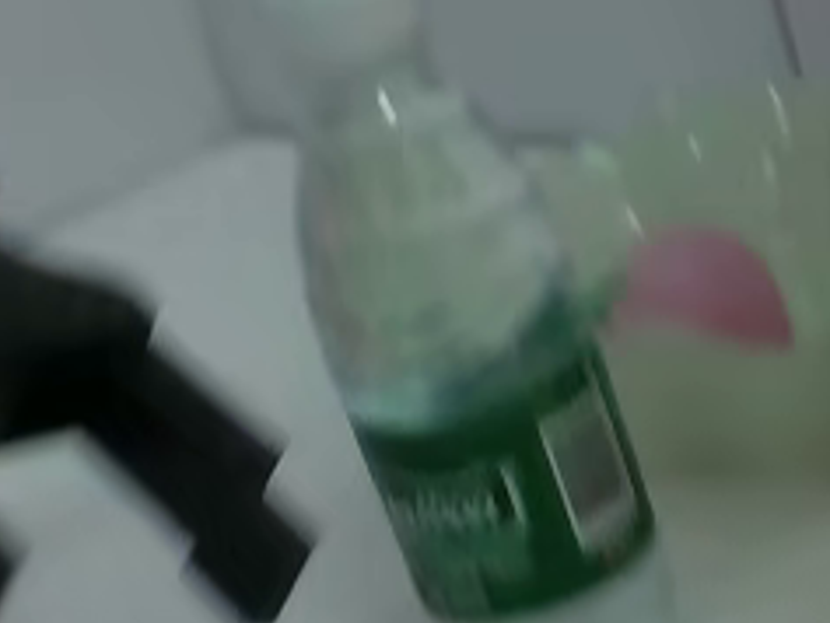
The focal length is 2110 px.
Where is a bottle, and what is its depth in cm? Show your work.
Pixel: (460, 348)
Edge pixels: (333, 377), (571, 294)
Span in the image = sqrt((571 - 333)^2 + (377 - 294)^2) = 252 px
Actual span ≈ 5.6 cm
Depth = focal length * actual span / span in the image = 2110 * 5.6 / 252 = 46.9 cm
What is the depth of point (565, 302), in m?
0.468
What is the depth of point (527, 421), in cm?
46.2
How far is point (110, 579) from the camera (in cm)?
64.3
